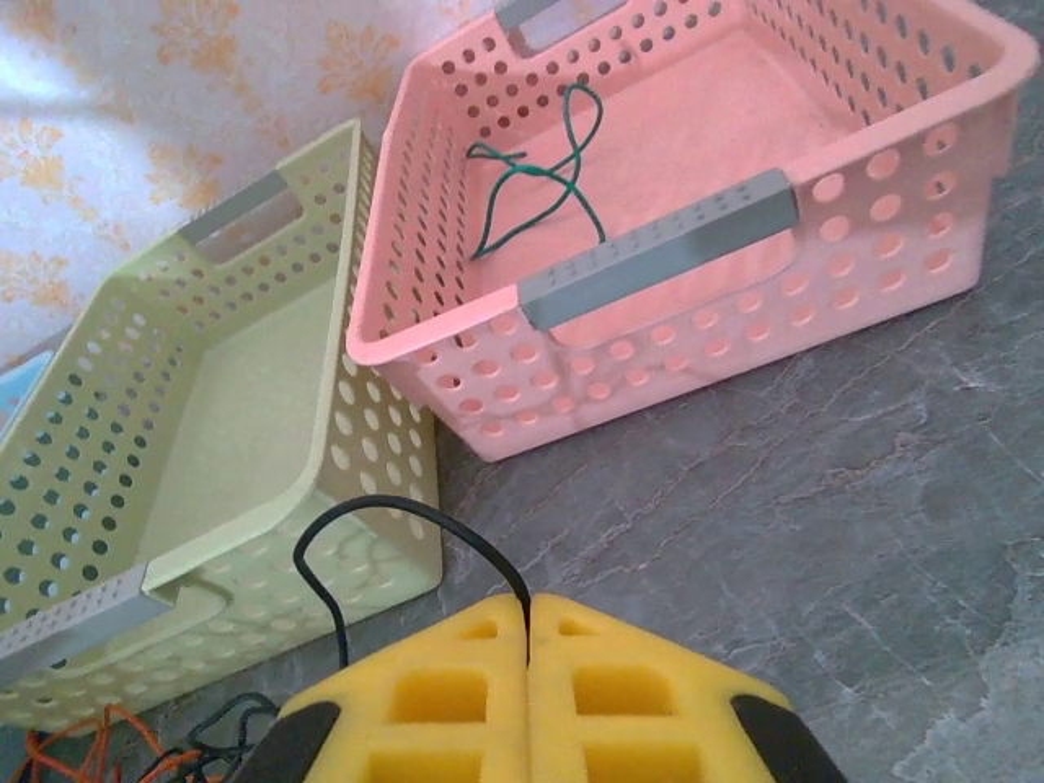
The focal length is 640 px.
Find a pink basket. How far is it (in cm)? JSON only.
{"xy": [853, 178], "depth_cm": 17.0}
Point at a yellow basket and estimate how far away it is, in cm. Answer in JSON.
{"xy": [201, 416], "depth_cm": 40.5}
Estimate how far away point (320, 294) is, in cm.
43.4
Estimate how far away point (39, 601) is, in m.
0.29
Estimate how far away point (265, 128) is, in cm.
42.2
